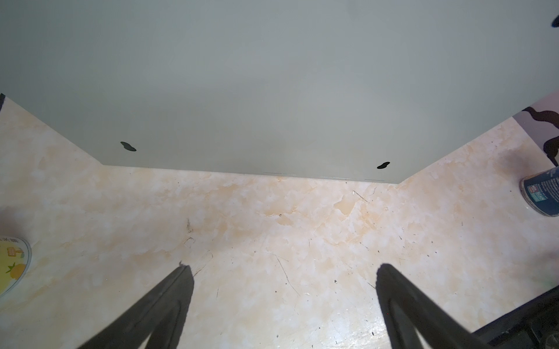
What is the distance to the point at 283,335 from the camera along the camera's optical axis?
0.262 metres

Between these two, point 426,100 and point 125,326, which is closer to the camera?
point 125,326

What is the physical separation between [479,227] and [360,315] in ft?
0.940

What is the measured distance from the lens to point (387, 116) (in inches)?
8.36

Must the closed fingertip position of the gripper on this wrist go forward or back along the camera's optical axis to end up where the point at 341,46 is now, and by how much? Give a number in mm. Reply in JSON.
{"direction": "forward", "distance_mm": 52}

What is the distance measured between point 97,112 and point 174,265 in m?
0.204

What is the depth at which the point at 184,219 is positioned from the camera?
11.99 inches

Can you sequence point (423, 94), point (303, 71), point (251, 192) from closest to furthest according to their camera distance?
1. point (303, 71)
2. point (423, 94)
3. point (251, 192)

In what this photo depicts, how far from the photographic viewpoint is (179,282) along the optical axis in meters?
0.085

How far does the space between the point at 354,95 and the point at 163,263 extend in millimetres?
319

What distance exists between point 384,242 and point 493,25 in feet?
0.956

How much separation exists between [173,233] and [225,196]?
0.090 metres

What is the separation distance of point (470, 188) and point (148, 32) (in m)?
0.566

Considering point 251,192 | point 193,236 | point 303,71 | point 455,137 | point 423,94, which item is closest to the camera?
point 303,71

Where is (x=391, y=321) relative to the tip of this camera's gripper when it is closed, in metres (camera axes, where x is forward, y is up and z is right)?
(-0.011, -0.011, 0.047)

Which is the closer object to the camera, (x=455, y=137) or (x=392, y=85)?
(x=392, y=85)

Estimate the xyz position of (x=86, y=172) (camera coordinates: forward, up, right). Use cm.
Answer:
(31.3, -1.0, -31.6)

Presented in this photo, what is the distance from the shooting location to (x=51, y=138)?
0.329 m

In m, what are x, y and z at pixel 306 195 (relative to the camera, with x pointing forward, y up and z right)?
(0.348, -0.049, 0.042)

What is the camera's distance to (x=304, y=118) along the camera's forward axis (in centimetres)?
21.5

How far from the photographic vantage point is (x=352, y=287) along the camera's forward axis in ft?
0.973

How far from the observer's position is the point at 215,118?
0.216 meters

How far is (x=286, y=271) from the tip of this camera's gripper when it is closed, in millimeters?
222

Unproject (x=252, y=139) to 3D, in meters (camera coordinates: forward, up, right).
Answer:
(0.253, 0.032, -0.038)

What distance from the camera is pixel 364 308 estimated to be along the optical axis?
287 millimetres

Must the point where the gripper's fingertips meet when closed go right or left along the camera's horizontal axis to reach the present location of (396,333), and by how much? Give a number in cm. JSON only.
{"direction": "right", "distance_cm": 4.8}

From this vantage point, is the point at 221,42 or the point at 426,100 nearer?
the point at 221,42
